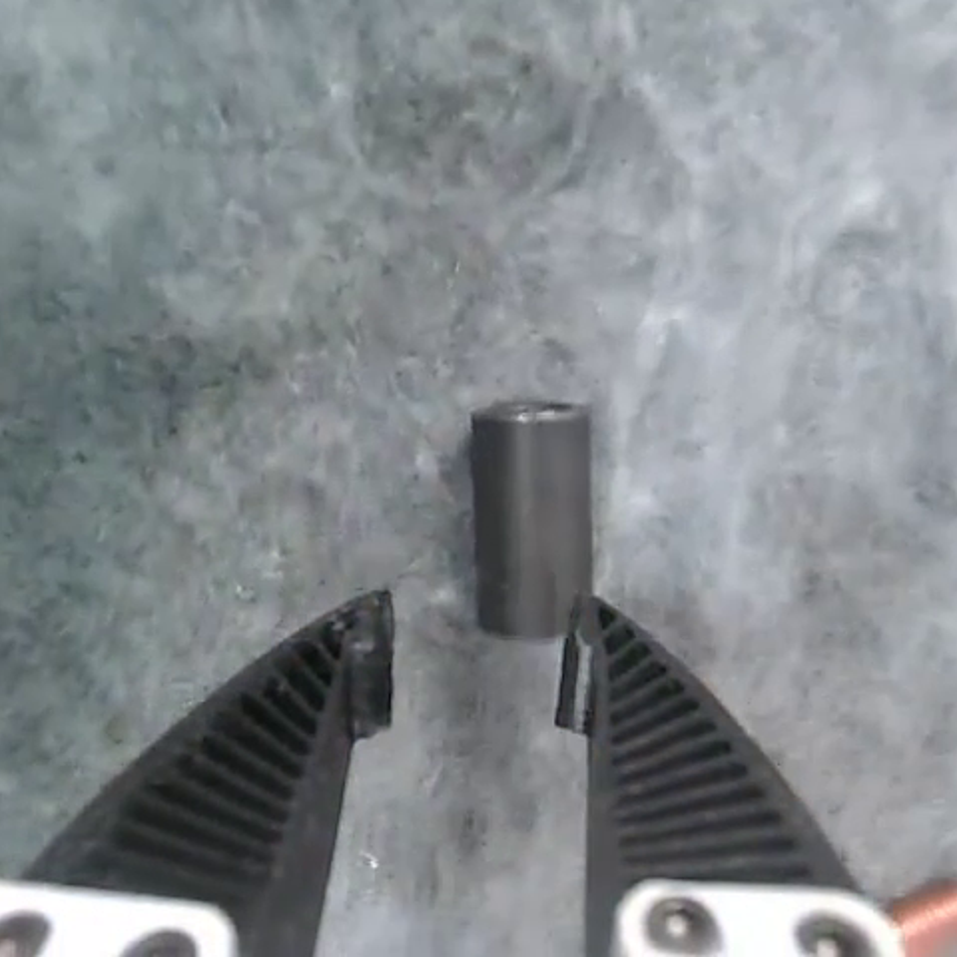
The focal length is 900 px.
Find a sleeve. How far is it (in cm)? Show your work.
Pixel: (533, 519)
Edges: (474, 520), (592, 518)
Size in the image = sqrt((592 - 474)^2 + (520 - 518)^2) = 118 px
Actual size: about 1.9 cm
Distance = focal length * actual size / size in the image = 900 * 1.9 / 118 = 14.5 cm
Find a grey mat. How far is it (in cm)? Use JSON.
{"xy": [122, 300], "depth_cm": 14.1}
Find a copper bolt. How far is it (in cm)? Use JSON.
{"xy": [936, 916], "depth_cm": 17.3}
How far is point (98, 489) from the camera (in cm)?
14.5
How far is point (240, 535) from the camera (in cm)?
14.8
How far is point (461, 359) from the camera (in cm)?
14.9
